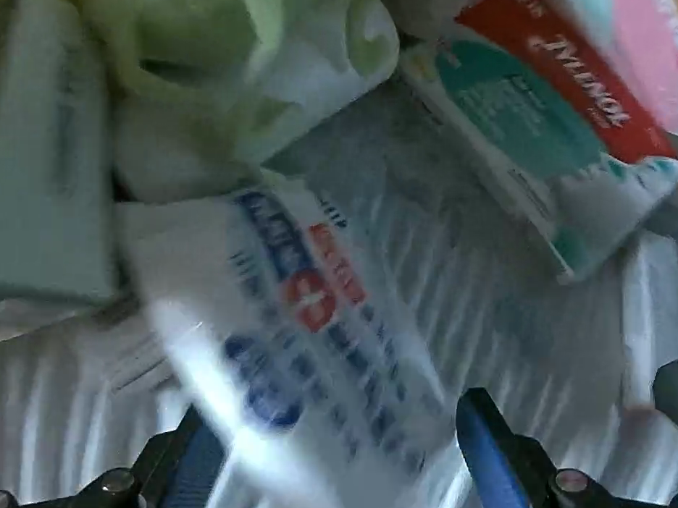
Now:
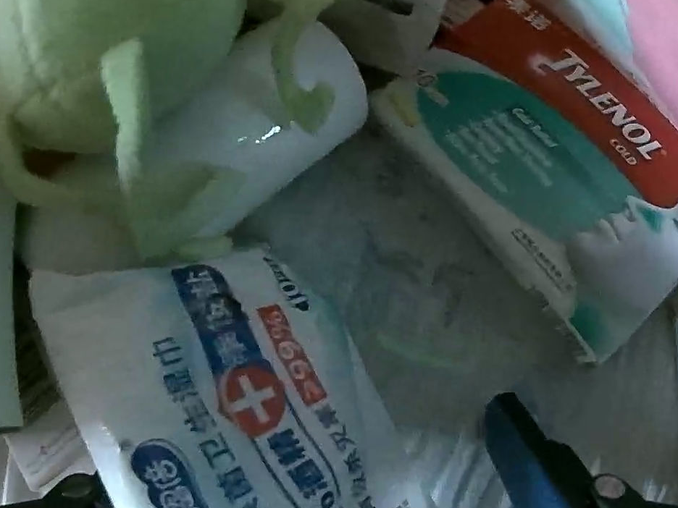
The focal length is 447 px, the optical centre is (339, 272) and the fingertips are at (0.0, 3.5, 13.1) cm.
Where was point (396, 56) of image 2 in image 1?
[426, 24]
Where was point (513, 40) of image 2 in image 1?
[516, 22]
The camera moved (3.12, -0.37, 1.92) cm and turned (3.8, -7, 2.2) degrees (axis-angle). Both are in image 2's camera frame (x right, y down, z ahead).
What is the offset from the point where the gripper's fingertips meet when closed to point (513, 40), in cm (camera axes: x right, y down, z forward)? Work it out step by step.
Match in image 1: (516, 22)
Lens distortion: too large to triangulate
Depth ≈ 12.2 cm
Right of the camera ≈ 5.6 cm
Down from the camera ≈ -7.5 cm
From the fingertips = (right, down, depth) − fingertips = (5.6, -7.5, 12.2) − (0.0, 3.5, 13.1) = (5.6, -11.0, -0.9) cm
Between the fingers? no
